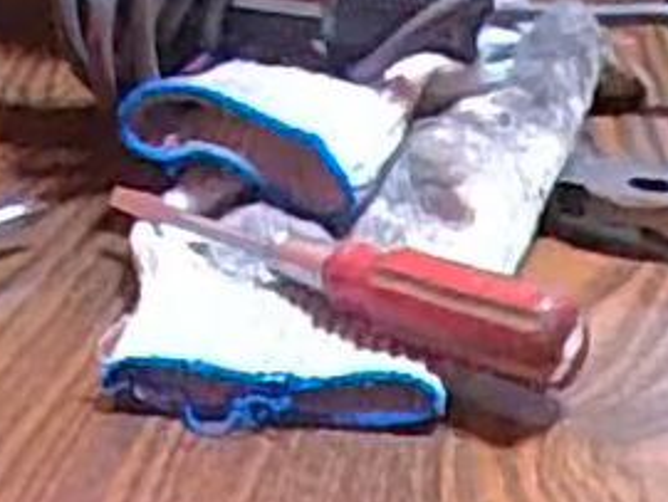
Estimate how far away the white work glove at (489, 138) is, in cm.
44.8
